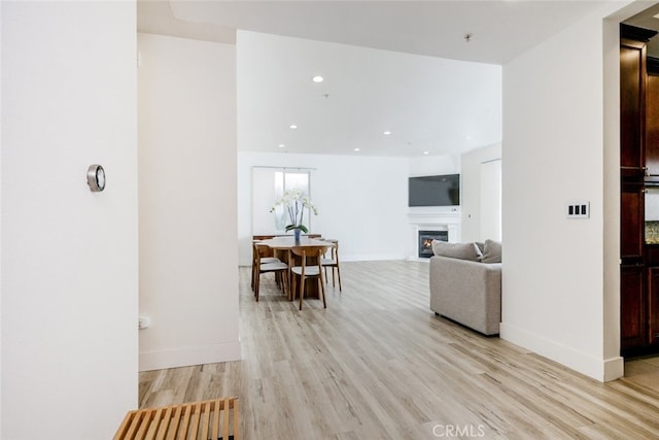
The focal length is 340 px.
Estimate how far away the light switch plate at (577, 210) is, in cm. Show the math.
Edges: (567, 210), (589, 210)
Physical span ≈ 15.4 cm
Apparent span = 589 − 567 = 22 px
Depth = focal length × physical span ÷ apparent span = 340 × 15.4 ÷ 22 = 238.0 cm
